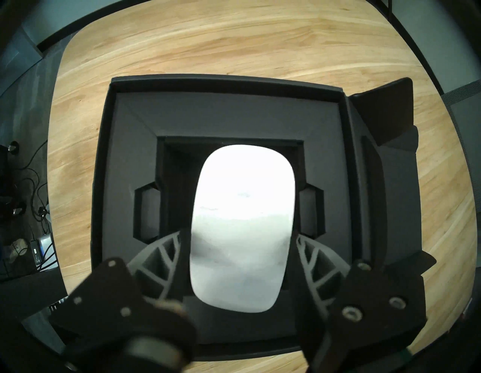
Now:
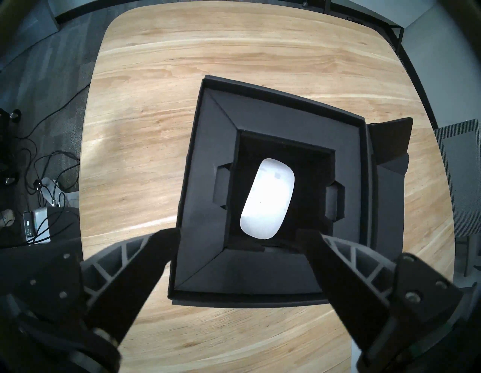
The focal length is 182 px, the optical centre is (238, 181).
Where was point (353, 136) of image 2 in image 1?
[330, 116]
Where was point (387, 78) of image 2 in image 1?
[380, 43]
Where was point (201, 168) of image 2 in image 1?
[116, 195]
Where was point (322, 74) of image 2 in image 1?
[300, 48]
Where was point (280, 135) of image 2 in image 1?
[218, 134]
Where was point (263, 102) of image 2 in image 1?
[193, 93]
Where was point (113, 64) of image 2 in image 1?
[70, 86]
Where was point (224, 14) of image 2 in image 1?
[179, 6]
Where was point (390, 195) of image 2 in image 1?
[401, 180]
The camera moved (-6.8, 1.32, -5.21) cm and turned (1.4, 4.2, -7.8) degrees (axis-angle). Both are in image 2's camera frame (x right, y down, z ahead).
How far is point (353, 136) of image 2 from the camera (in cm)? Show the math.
Match in image 1: (330, 116)
Lens distortion: too large to triangulate
Estimated depth ≈ 22.3 cm
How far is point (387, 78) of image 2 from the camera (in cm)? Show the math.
Match in image 1: (380, 43)
Lens distortion: too large to triangulate
Estimated depth ≈ 48.0 cm
